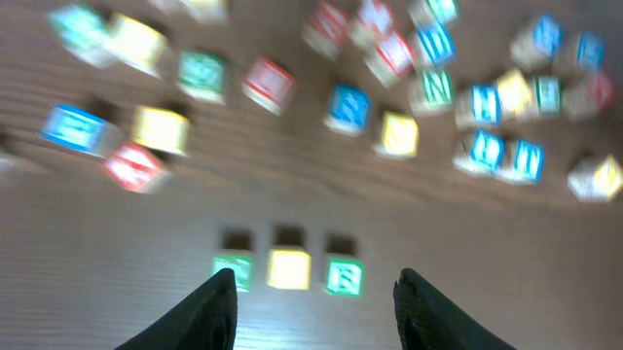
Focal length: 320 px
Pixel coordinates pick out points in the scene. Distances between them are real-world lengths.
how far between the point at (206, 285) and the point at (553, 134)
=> 40.9 cm
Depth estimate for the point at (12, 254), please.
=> 25.9 cm
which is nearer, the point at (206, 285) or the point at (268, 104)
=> The point at (206, 285)
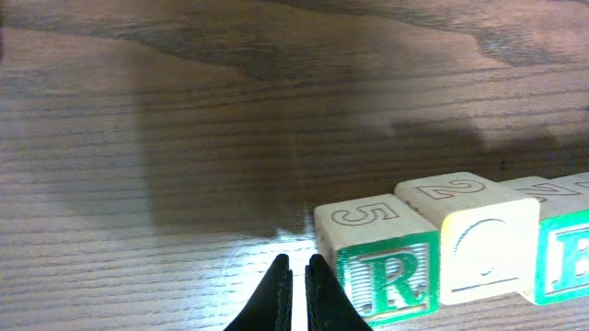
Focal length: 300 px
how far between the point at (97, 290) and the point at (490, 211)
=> 13.0 cm
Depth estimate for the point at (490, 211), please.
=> 8.4 cm
